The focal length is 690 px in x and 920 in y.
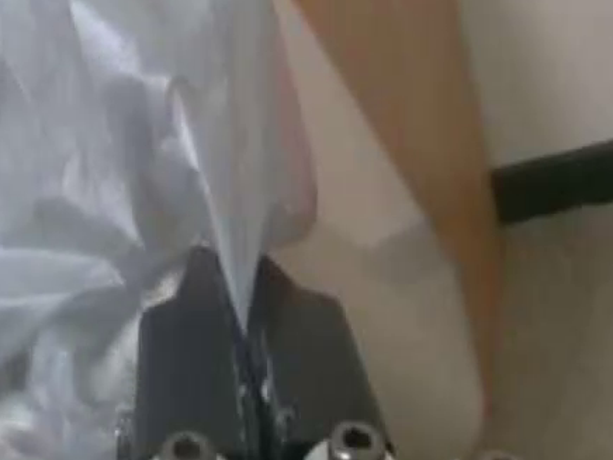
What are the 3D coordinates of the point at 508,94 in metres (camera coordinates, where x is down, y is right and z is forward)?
(-0.100, 0.194, 0.738)

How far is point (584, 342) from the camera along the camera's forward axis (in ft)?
2.203

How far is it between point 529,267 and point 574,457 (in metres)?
0.191

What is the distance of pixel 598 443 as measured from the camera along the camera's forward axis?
0.601 meters

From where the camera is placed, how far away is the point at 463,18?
2.315ft

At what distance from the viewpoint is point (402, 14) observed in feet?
1.756

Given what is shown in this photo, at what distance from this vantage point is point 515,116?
2.453 ft

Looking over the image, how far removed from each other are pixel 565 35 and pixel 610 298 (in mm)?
187

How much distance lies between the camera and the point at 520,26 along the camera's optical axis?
0.701 metres

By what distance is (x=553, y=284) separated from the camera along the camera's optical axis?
73.1 cm

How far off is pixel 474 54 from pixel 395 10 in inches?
8.84

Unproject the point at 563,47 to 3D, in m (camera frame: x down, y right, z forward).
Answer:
(-0.127, 0.233, 0.704)

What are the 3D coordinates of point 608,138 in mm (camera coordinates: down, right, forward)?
(-66, 288, 744)

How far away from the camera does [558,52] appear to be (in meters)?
0.707

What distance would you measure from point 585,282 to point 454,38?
0.219 metres

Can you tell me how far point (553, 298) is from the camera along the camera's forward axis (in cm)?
71.8
